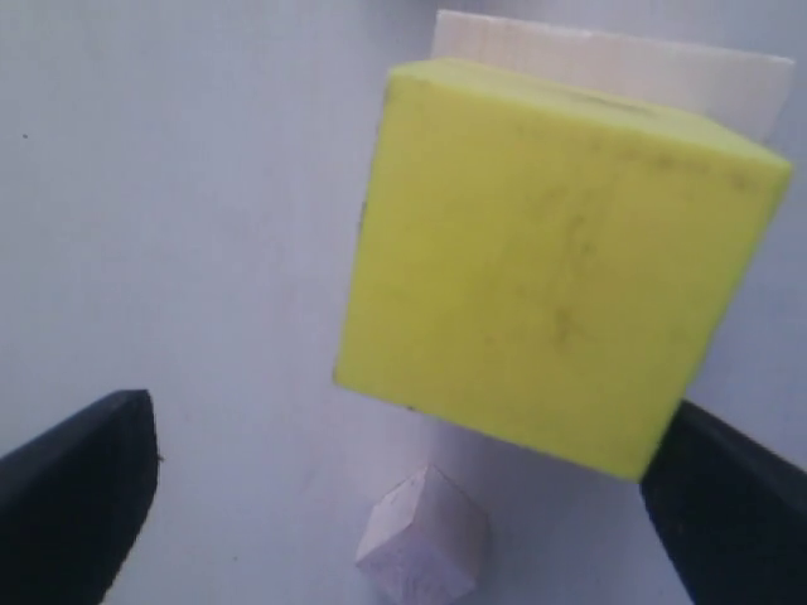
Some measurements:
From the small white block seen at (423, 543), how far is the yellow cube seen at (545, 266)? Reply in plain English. 18.7cm or so.
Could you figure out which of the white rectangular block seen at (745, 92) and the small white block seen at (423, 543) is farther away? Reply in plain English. Looks like the small white block.
